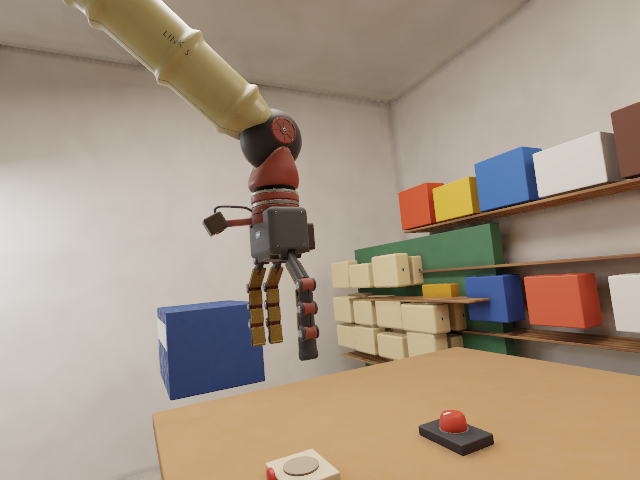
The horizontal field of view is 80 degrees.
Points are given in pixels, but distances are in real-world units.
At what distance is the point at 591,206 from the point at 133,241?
8.348 feet

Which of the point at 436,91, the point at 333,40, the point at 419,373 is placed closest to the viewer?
the point at 419,373

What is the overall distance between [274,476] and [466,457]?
373mm

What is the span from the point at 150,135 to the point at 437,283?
2143 mm

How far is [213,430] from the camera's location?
100.2 cm

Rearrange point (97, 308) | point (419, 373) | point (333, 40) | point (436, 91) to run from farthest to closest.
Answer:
point (436, 91)
point (333, 40)
point (97, 308)
point (419, 373)

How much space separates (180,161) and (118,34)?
245.0 cm

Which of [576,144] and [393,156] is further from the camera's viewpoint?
[393,156]

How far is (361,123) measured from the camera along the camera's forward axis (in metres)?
3.474

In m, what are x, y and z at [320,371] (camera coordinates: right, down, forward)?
(0.004, 1.031, 2.994)

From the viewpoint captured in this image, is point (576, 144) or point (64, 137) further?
point (64, 137)

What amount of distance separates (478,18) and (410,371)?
2.324m

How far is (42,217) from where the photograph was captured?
2.323 m

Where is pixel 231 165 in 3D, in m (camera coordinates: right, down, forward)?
(-0.669, -0.563, 2.887)

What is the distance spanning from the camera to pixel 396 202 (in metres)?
3.537

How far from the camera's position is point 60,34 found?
2299 millimetres

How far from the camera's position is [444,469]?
0.709 metres

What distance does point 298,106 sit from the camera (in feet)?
10.523

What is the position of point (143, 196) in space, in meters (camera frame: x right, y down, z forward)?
(-1.196, -0.295, 2.589)

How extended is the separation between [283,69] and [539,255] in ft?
7.177

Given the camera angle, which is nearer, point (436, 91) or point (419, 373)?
point (419, 373)

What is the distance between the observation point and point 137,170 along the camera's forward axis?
259.3 centimetres

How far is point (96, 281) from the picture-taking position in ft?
7.891
